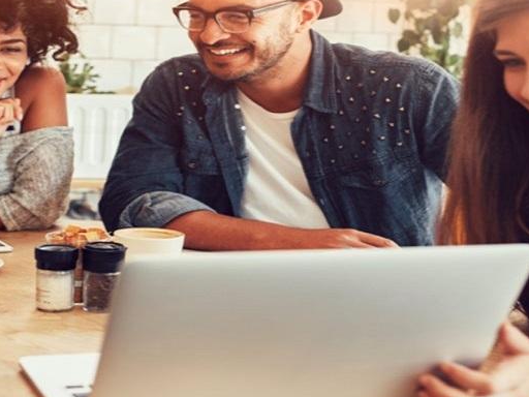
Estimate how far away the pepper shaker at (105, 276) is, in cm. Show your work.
Edge pixels: (102, 241), (102, 312)
True size: about 10.6 cm
Apparent size = 312 - 241 = 71 px
Focal length: about 1120 px
Distance from the camera = focal length * true size / apparent size = 1120 * 10.6 / 71 = 167.2 cm
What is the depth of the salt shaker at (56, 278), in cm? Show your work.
Edge pixels: (55, 243), (55, 312)
True size: about 10.2 cm
Apparent size = 312 - 243 = 69 px
Distance from the camera = focal length * true size / apparent size = 1120 * 10.2 / 69 = 165.6 cm
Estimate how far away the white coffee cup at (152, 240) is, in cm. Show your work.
Edge pixels: (113, 240), (184, 236)
True size: about 11.0 cm
Apparent size = sqrt((184 - 113)^2 + (240 - 236)^2) = 71 px
Distance from the camera = focal length * true size / apparent size = 1120 * 11.0 / 71 = 173.5 cm
